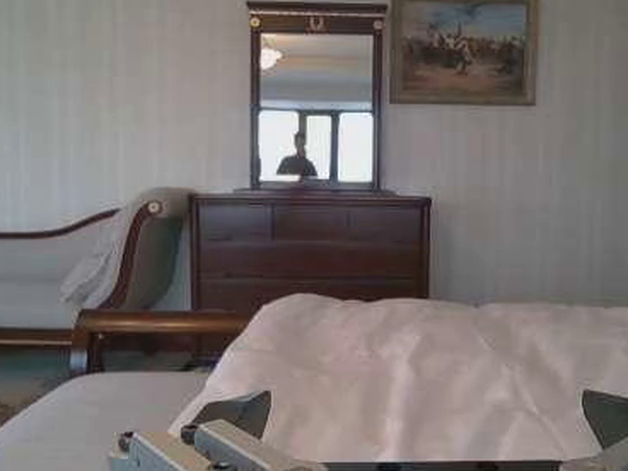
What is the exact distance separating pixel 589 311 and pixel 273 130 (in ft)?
7.700

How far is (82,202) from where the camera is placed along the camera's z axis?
378.1 centimetres

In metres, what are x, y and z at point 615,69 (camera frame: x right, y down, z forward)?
(1.664, -0.923, 3.583)

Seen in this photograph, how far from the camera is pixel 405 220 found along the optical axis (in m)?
3.222

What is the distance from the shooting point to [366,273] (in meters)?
3.250

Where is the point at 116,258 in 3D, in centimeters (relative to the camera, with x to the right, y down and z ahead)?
(-85.1, 10.3, 305.2)

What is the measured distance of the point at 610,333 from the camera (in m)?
1.320

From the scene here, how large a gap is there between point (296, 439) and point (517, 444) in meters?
0.259

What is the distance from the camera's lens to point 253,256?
10.755ft

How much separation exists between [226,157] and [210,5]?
80.2cm

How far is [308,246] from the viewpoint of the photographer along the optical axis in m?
3.258

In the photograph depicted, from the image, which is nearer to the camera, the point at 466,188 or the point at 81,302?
the point at 81,302

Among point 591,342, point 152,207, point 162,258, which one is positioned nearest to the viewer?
point 591,342

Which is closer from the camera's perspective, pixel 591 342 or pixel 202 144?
pixel 591 342

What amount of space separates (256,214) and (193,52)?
1040 millimetres

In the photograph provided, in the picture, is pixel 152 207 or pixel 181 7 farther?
pixel 181 7

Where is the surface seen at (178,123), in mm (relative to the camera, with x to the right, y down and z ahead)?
(-716, -597, 3726)

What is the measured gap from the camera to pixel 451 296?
12.199ft

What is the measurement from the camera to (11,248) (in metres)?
3.679

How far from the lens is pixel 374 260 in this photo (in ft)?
10.639

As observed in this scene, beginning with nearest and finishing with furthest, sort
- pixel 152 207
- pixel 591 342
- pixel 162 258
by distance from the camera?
1. pixel 591 342
2. pixel 152 207
3. pixel 162 258

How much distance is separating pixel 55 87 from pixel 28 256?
0.903 m

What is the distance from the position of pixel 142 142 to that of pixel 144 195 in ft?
2.531
